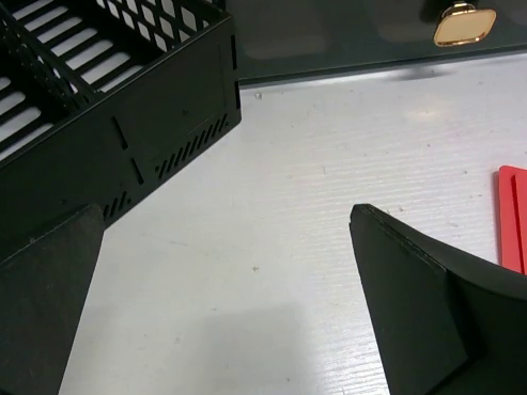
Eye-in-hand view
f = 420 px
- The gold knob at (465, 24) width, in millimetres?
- 29 millimetres.
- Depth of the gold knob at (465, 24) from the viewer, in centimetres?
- 27.5 centimetres.
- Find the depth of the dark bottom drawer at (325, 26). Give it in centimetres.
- 27.5 centimetres.
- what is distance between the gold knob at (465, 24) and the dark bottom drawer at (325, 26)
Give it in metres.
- 0.094 metres.
